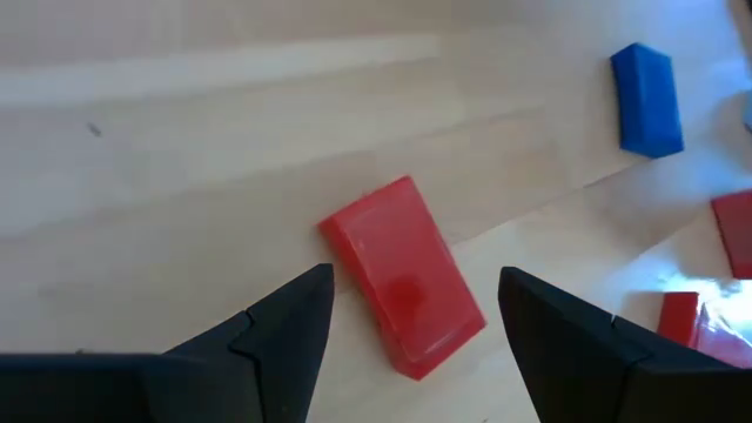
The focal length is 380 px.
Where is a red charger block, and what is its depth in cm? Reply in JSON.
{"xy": [382, 234], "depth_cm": 12.7}
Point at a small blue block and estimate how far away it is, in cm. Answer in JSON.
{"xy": [643, 72], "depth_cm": 21.7}
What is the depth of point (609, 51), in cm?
23.4
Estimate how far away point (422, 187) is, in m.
0.16
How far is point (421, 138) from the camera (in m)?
0.16
